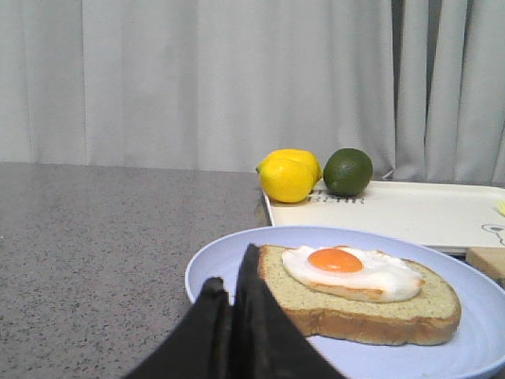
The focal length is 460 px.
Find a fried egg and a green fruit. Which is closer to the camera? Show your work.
Fried egg: at (354, 273), depth ≈ 33.0 cm
Green fruit: at (349, 169), depth ≈ 63.4 cm
Compare the depths: 33.0 < 63.4
Closer: fried egg
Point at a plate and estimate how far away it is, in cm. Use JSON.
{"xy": [406, 372], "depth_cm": 27.7}
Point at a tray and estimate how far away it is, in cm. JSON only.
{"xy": [448, 217], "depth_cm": 58.9}
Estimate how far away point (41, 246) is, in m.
0.442
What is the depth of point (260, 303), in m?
0.098
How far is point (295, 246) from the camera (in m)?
0.428
